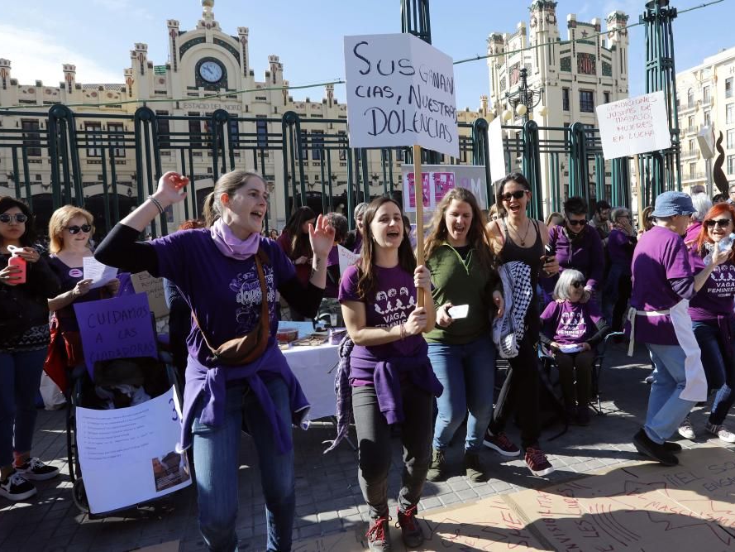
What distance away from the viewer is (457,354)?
3322mm

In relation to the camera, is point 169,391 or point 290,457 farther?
point 169,391

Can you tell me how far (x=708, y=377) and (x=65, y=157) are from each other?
20.5 feet

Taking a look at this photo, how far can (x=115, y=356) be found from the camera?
3615 millimetres

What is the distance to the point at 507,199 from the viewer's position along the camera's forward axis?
148 inches

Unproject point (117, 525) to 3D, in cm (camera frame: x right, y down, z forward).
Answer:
(-154, 153, 333)

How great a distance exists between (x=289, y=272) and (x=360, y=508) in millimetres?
1643

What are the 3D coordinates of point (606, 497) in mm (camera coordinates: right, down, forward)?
(1482, 1373, 3288)

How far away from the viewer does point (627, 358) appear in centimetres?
649

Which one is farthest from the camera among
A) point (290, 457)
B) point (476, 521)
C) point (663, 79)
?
point (663, 79)

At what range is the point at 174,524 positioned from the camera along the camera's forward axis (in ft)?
10.8

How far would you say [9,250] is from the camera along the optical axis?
3.48 metres

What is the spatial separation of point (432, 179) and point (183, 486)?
3.19m

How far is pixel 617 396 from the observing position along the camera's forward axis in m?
5.21

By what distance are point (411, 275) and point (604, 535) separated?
69.7 inches

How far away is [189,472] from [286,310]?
8.21 ft

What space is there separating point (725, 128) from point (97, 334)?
2446 inches

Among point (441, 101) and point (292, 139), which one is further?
point (292, 139)

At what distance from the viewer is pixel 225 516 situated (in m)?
2.31

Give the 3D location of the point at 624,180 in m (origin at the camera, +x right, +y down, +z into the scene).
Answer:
(4.06, -1.50, 8.37)

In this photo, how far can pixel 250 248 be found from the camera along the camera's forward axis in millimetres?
2457

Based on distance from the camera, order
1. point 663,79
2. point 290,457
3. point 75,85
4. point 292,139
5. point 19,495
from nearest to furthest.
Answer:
point 290,457
point 19,495
point 292,139
point 663,79
point 75,85

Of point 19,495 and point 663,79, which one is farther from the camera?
point 663,79
